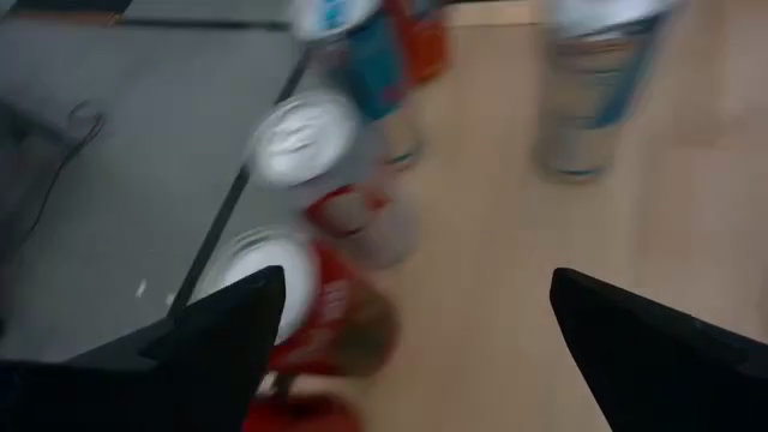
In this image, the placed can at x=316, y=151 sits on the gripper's left.
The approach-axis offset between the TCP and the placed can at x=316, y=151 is 8.0 cm.
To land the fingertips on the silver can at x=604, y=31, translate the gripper 7.5 cm to the right, 7.3 cm up and 7.1 cm forward.
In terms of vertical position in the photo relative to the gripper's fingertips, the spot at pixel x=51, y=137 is further up.
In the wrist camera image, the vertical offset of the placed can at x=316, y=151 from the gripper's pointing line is 2.4 cm up.
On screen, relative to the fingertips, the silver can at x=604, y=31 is higher.
